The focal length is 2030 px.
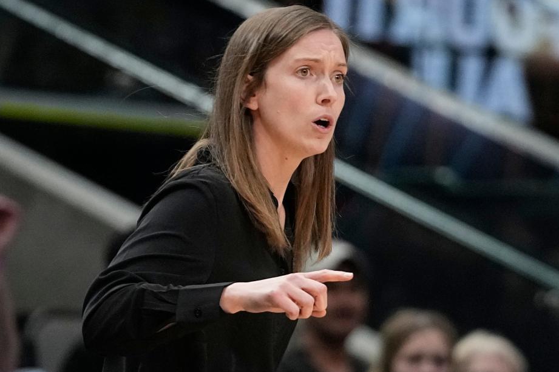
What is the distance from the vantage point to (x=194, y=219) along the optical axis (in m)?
3.45

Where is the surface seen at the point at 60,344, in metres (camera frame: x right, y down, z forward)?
(-0.83, 0.60, 7.69)

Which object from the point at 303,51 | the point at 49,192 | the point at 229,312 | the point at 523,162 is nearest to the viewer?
the point at 229,312

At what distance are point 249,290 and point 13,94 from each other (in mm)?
7249

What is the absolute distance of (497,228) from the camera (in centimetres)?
1077

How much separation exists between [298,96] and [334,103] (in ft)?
0.31

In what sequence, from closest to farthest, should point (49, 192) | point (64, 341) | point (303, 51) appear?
point (303, 51), point (64, 341), point (49, 192)

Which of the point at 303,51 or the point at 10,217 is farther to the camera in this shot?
the point at 10,217

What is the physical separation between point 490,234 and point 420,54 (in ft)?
15.7

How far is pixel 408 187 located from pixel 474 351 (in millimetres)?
2566

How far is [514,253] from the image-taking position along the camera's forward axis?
10.4m

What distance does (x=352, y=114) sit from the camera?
37.9 feet

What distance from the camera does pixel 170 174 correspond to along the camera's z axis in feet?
12.6

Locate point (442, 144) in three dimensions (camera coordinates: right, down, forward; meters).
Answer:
(1.00, -0.26, 12.45)

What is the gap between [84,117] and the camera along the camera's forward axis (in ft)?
34.4

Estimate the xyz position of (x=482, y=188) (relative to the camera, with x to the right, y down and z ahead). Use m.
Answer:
(1.15, 0.02, 11.44)

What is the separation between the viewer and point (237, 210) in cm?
367

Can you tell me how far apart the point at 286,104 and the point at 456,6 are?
11.5 metres

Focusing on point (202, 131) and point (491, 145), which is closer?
point (202, 131)

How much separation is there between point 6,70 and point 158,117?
0.81 m

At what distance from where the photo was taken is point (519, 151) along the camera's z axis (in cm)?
1318

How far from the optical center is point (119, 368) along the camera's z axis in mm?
3649
